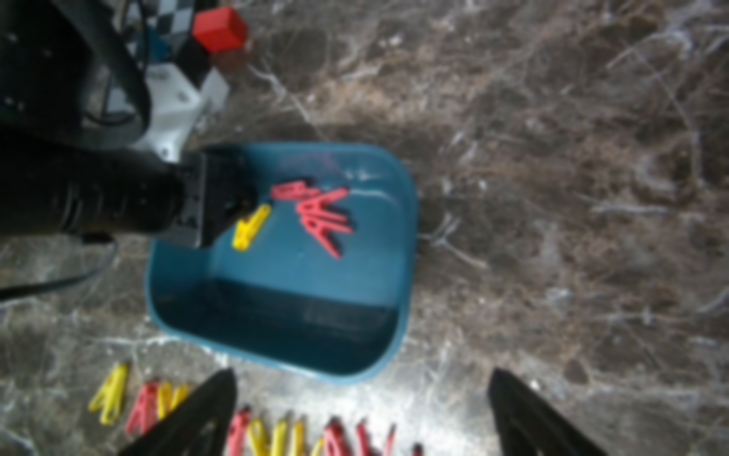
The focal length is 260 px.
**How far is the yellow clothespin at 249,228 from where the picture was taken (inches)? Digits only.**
10.8

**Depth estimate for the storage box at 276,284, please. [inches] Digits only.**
10.7

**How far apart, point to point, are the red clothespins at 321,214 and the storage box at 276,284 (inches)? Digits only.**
3.4

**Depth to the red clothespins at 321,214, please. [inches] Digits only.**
10.1

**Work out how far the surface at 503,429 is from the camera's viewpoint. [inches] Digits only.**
3.4

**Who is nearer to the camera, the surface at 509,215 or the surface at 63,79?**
surface at 63,79

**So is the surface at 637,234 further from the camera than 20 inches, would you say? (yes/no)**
No

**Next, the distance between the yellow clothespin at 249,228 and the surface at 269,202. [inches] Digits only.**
1.4

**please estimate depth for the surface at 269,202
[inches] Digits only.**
11.4

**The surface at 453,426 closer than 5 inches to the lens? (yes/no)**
No

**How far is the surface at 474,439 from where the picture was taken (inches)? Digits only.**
8.2

